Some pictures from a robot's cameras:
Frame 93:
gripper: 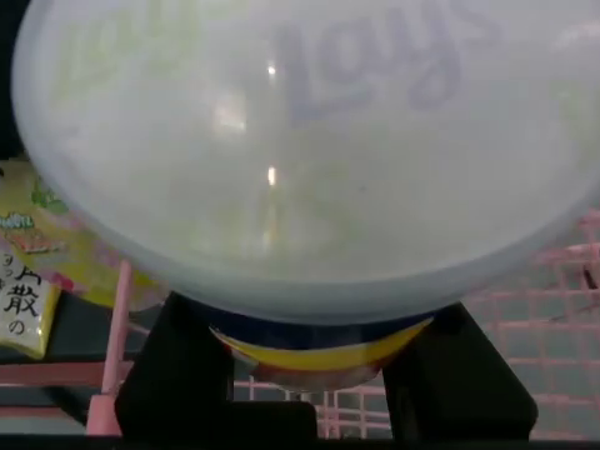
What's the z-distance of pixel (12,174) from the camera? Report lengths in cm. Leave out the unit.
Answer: 29.3
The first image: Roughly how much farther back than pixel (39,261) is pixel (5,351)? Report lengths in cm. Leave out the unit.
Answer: 8.2
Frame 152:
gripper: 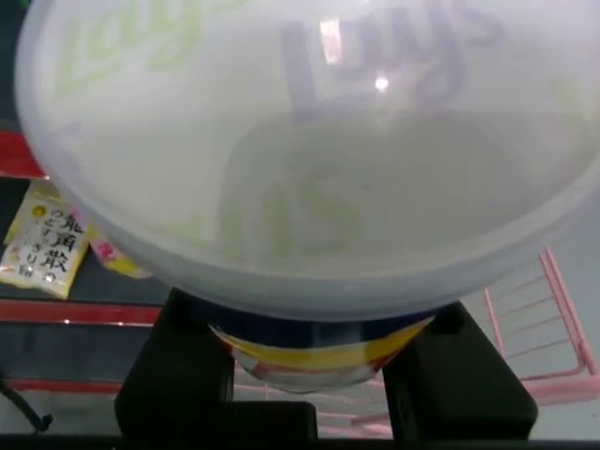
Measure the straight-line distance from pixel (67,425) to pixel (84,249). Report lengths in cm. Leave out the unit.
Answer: 59.1
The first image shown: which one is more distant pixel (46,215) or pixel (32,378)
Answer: pixel (32,378)
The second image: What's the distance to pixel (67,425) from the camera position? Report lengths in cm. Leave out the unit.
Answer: 98.3
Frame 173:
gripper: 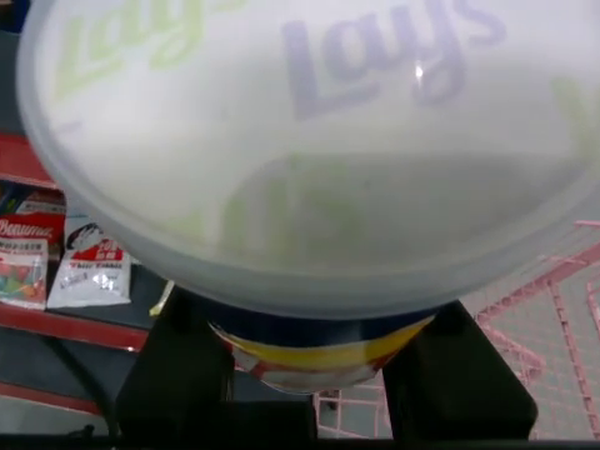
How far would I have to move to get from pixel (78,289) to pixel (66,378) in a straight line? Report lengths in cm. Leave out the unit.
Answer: 44.5
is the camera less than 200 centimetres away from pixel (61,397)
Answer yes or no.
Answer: Yes
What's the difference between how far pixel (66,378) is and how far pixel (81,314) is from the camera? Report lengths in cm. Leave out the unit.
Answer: 29.7
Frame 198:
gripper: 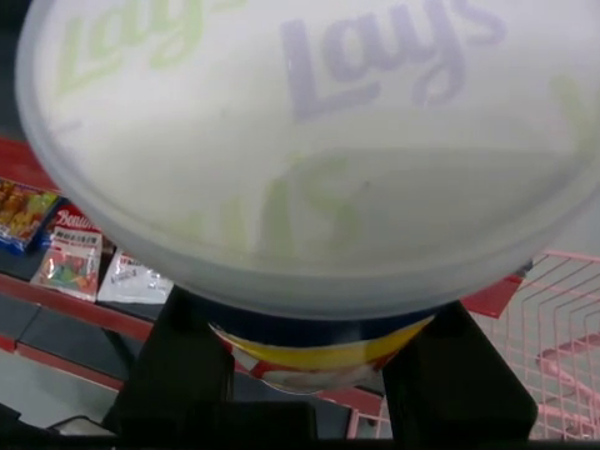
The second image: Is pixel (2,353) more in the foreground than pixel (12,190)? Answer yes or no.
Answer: No
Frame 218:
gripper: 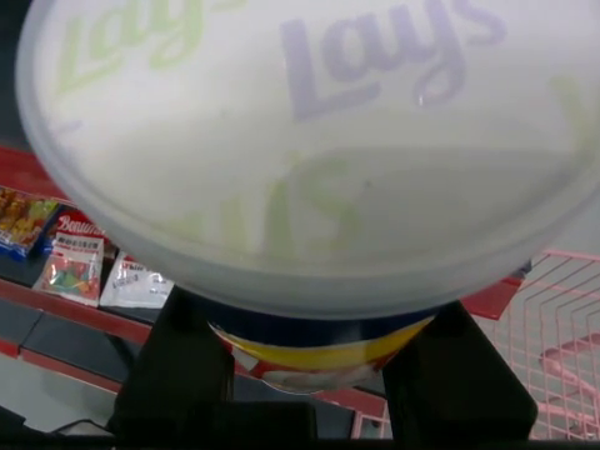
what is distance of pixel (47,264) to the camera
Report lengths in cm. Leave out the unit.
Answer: 71.0
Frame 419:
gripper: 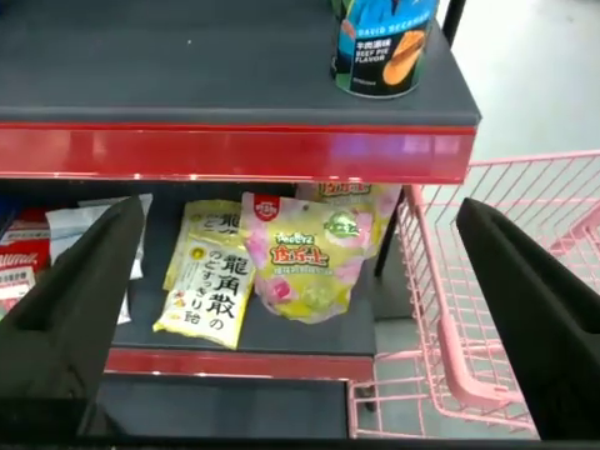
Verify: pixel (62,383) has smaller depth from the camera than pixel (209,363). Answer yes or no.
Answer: Yes
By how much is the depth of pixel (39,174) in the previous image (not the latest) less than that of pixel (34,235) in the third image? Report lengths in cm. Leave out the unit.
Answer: 34.1
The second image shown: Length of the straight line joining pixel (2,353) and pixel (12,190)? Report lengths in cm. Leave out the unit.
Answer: 47.2
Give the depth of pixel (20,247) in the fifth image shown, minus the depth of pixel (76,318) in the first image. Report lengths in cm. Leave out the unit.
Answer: 26.9
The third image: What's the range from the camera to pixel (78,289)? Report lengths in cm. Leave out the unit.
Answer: 66.4
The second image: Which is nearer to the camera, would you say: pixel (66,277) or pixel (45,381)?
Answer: pixel (66,277)
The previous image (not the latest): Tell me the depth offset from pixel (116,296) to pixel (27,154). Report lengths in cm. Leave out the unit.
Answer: -35.9
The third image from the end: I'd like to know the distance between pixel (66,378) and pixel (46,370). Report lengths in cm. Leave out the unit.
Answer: 6.2
